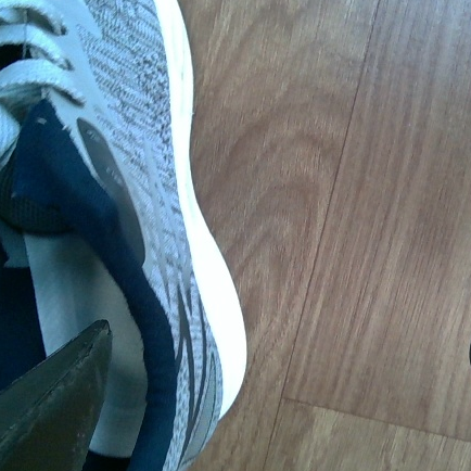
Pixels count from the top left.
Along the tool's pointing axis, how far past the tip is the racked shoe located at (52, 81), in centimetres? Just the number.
2.5

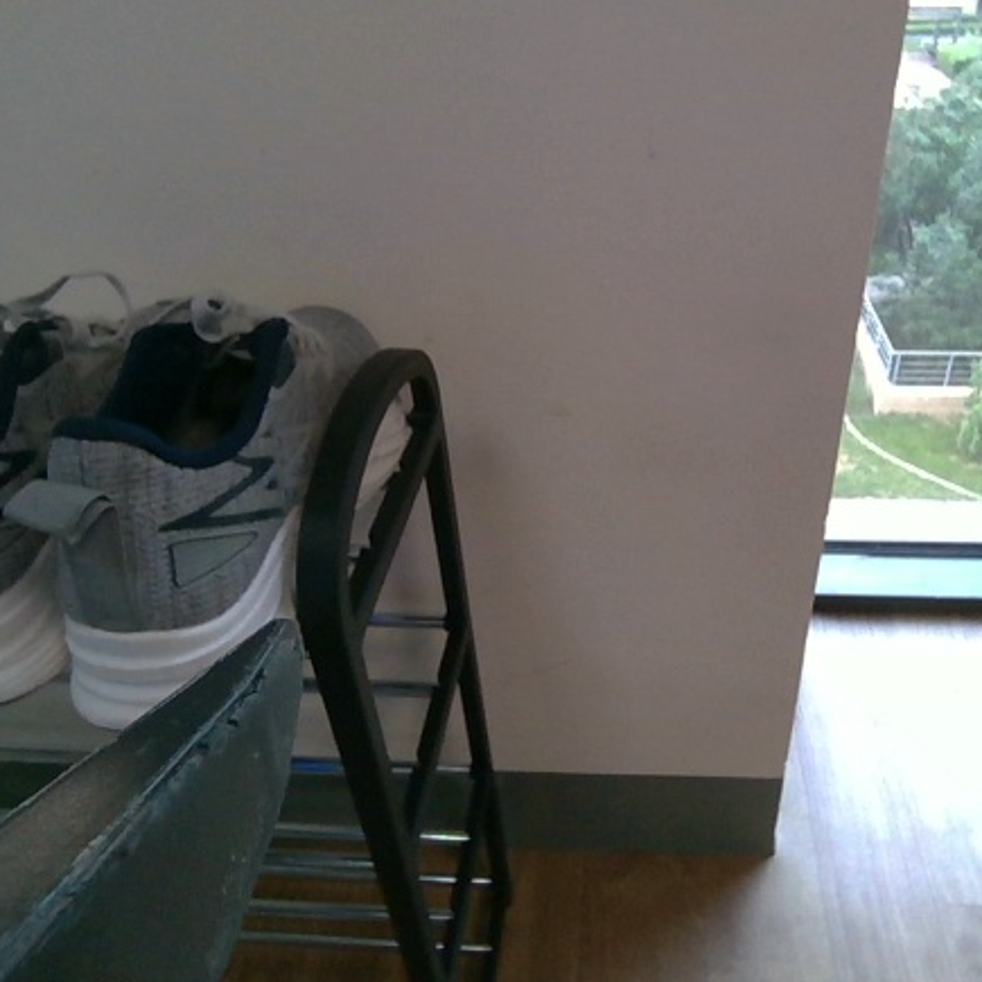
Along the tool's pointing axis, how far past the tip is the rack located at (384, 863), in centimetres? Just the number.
18.2

